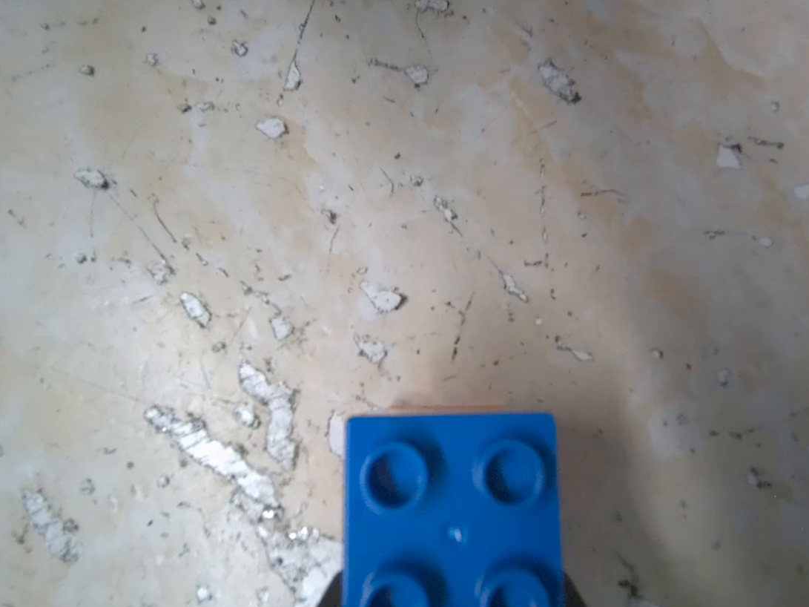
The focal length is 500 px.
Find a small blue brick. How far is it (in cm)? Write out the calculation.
Pixel: (451, 587)
Endpoints: (345, 540), (560, 534)
Size in pixels = sqrt((560 - 345)**2 + (540 - 534)**2) = 215 px
Physical size ~ 2.9 cm
Depth = focal length * physical size / size in pixels = 500 * 2.9 / 215 = 6.7 cm
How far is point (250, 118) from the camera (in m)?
0.14
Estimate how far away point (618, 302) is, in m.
0.13
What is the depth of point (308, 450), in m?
0.12
